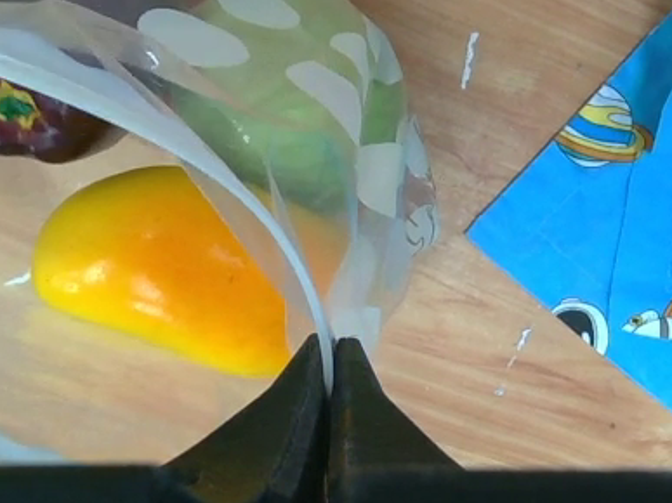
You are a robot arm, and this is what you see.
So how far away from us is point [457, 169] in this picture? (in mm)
About 327 mm
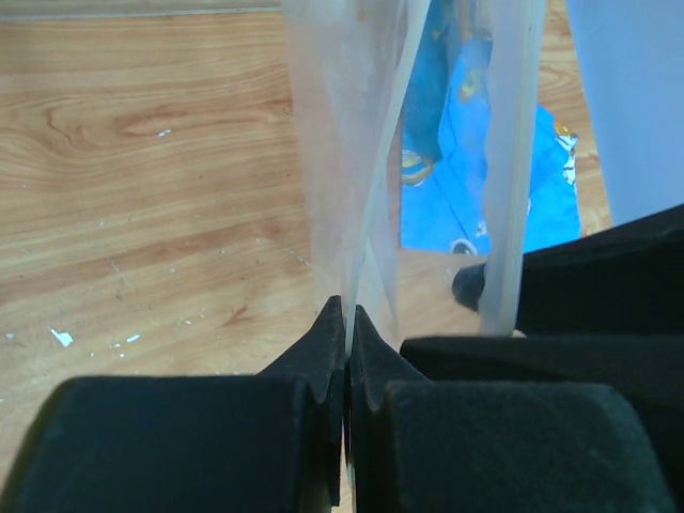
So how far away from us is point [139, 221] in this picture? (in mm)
About 299 mm
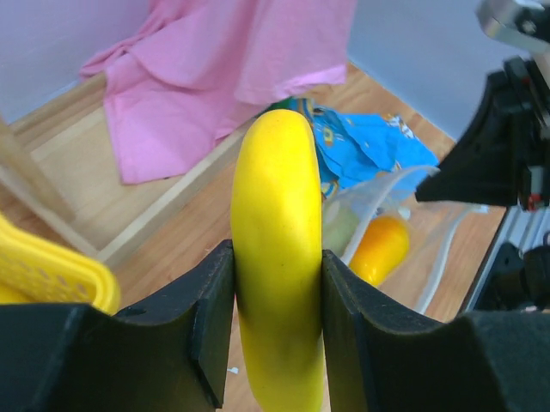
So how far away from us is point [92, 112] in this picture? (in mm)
About 538 mm
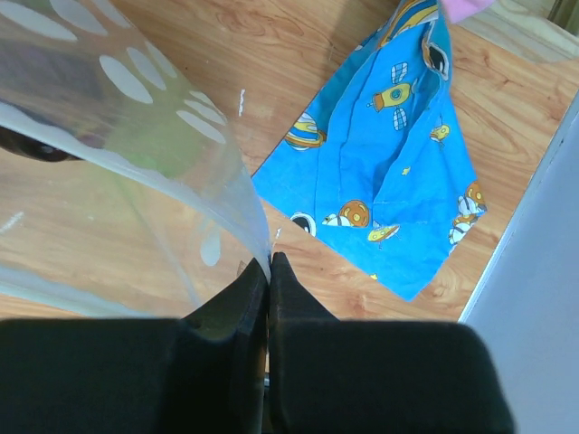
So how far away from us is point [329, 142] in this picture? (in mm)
About 349 mm
